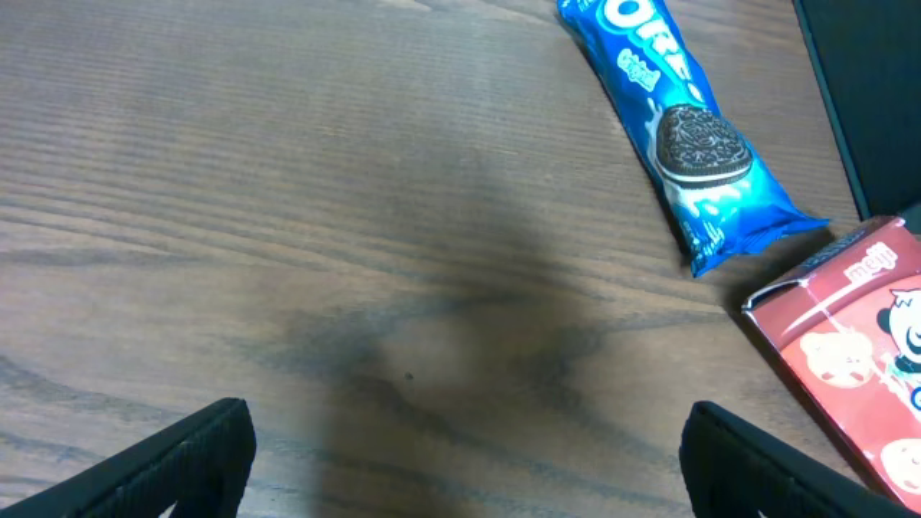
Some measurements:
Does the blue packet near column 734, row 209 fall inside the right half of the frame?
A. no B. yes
B

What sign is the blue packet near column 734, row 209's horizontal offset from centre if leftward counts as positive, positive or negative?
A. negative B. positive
A

